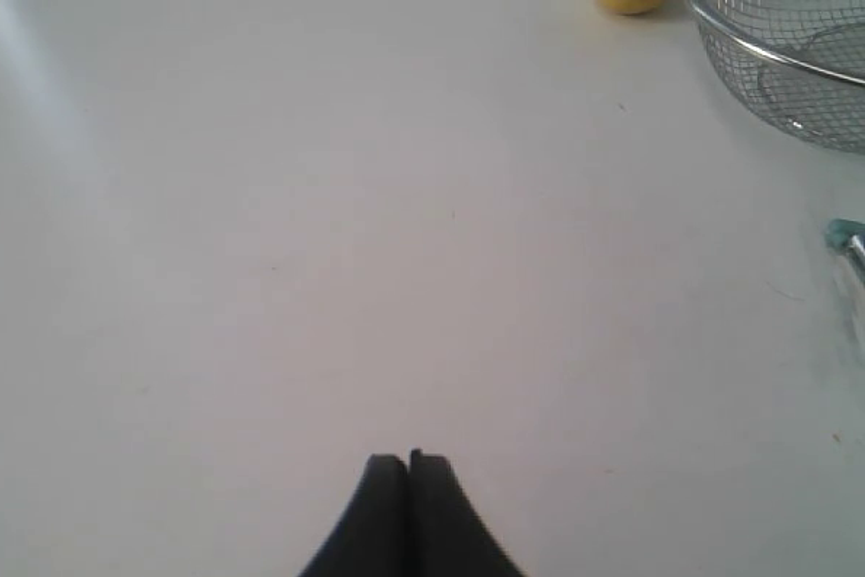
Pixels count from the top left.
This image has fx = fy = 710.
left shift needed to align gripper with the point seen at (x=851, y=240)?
nope
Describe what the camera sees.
A pale, mostly bare surface with a few small marks fills the view. A metal mesh basket and part of something yellow are at the top right, and an object with a teal end and a shiny metallic part is cut off at the right edge. The dark tips of a gripper point in from the bottom.
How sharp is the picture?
Slightly soft and grainy
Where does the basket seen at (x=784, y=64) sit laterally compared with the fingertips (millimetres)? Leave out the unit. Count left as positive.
-153
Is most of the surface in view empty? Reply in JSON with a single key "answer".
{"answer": "yes"}
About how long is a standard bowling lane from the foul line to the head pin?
It is about 60 feet, or roughly 18 metres, long.
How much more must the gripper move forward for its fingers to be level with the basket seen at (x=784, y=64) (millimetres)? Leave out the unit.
204
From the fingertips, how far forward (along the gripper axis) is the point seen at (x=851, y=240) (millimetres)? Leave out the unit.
188
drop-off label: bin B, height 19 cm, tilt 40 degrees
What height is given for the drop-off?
The drop-off height is given as 19 cm.
